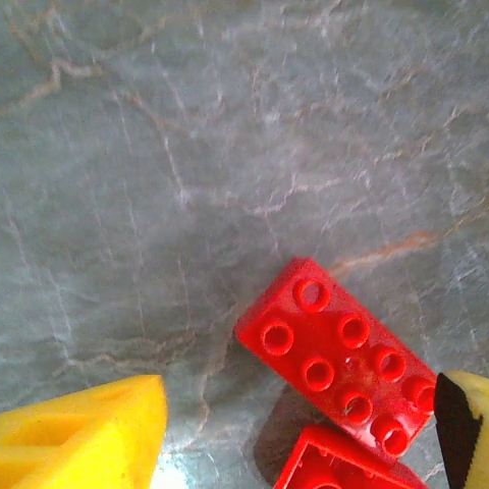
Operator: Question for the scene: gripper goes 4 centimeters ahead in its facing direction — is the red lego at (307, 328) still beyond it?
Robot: No.
